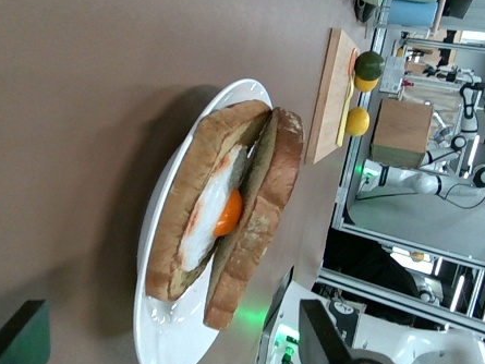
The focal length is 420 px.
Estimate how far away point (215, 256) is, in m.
0.319
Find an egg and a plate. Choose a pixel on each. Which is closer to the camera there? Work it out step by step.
Egg: at (226, 177), depth ≈ 25.9 cm
Plate: at (172, 337), depth ≈ 30.7 cm
Comparison: 25.9 < 30.7
Closer: egg
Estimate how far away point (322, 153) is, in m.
0.821
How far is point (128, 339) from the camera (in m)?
0.291
